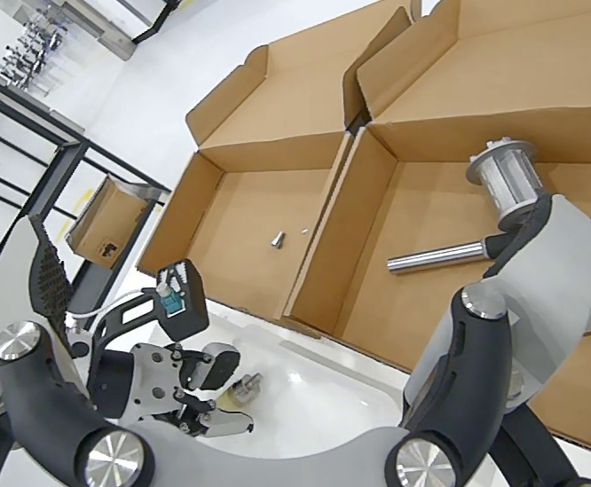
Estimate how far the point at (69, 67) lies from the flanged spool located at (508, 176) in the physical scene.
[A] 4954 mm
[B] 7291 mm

A

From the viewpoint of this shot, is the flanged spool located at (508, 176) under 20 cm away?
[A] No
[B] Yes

A

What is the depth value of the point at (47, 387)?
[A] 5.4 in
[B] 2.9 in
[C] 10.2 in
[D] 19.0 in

B

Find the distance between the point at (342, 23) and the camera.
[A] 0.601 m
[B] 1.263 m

A

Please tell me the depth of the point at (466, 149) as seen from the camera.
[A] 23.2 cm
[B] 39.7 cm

B

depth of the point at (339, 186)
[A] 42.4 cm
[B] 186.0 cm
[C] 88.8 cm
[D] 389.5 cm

A

